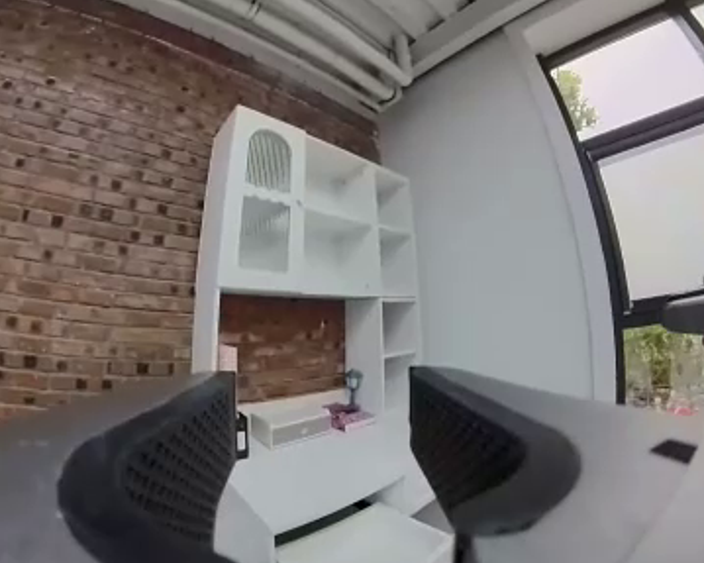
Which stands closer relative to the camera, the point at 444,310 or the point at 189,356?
the point at 189,356

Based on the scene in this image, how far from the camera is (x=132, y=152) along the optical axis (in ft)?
2.88

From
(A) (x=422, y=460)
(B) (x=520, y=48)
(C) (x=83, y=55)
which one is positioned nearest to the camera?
(A) (x=422, y=460)

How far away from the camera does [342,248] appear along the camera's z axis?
1.46 metres

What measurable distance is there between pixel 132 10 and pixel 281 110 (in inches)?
37.33

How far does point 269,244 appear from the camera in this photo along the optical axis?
3.223ft

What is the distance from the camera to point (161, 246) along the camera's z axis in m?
0.97

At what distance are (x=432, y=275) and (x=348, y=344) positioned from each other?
578mm

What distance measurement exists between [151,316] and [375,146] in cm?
175.1

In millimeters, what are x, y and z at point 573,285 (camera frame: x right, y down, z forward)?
(926, 51, 1115)

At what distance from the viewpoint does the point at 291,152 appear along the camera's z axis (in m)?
1.02

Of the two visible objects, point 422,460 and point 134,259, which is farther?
point 134,259

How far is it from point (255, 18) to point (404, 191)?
1188 millimetres

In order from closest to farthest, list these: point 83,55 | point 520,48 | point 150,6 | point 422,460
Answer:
point 422,460
point 83,55
point 150,6
point 520,48

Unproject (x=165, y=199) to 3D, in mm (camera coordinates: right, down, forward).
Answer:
(-722, -297, 979)

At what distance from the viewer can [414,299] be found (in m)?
1.47

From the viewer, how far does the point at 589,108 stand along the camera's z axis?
126.5 centimetres

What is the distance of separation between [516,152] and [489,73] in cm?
55.6

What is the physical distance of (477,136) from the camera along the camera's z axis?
143.2 centimetres

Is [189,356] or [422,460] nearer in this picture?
[422,460]

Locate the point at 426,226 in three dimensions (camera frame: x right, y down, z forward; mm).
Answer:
(427, -303, 1641)

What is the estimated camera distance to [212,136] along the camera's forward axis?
3.677 feet

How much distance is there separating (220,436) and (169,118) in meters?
1.36
